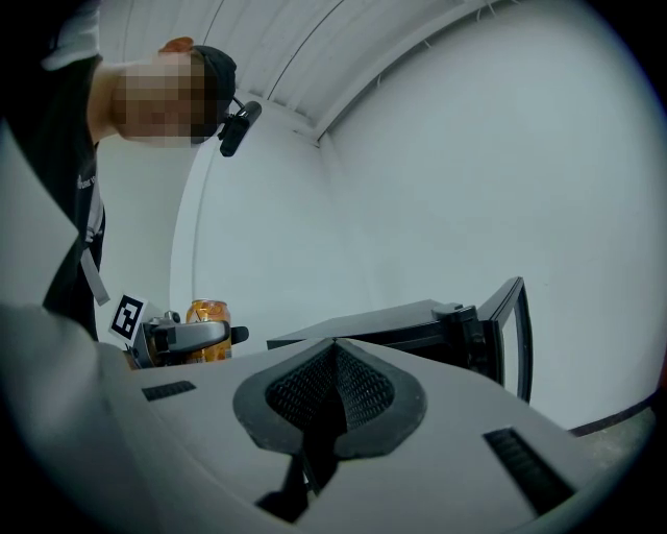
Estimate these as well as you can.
Camera-to-fridge near (417, 324) range? Answer in inches. Answer: Around 8 inches
How far back from the lens is the held can near (210, 316)? Answer in inches. Answer: Around 7 inches
depth check: the spot at (202, 259) beyond the spot at (286, 192)? Answer: No
Work out whether the spot at (271, 128) or the spot at (293, 235) is the more distant one. Answer: The spot at (271, 128)
How far does the camera sit from the spot at (290, 232)? Answer in inches. Answer: Around 36 inches
